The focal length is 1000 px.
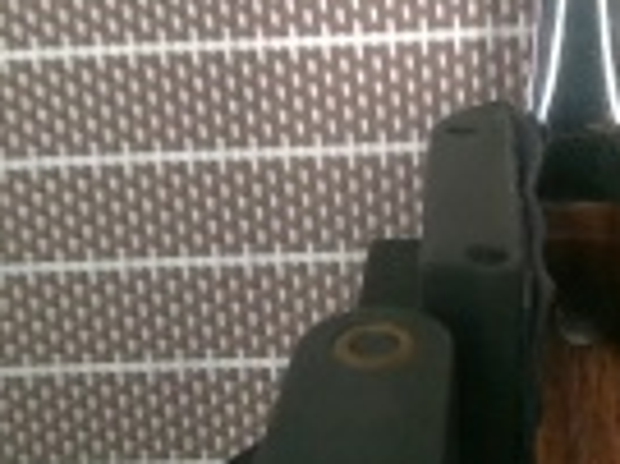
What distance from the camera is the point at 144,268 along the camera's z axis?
127 millimetres

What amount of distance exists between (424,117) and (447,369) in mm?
54

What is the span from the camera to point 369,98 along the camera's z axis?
4.59 inches

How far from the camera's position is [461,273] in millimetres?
72

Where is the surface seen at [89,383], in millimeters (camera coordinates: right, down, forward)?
(-26, 18, 132)

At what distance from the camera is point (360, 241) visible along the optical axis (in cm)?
12.1

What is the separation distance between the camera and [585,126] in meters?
0.090

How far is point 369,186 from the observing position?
119 mm

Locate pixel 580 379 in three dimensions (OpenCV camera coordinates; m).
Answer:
(0.024, 0.013, 0.088)

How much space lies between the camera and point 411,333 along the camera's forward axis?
7.2 centimetres

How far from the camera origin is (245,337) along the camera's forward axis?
12.7cm

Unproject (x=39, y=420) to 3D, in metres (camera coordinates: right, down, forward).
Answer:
(-0.032, 0.023, 0.135)

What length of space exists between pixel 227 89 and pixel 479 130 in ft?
0.130

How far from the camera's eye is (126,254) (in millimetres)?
127

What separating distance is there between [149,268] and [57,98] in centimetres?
2.3

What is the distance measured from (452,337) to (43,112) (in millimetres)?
68

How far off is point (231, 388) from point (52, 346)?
22 mm
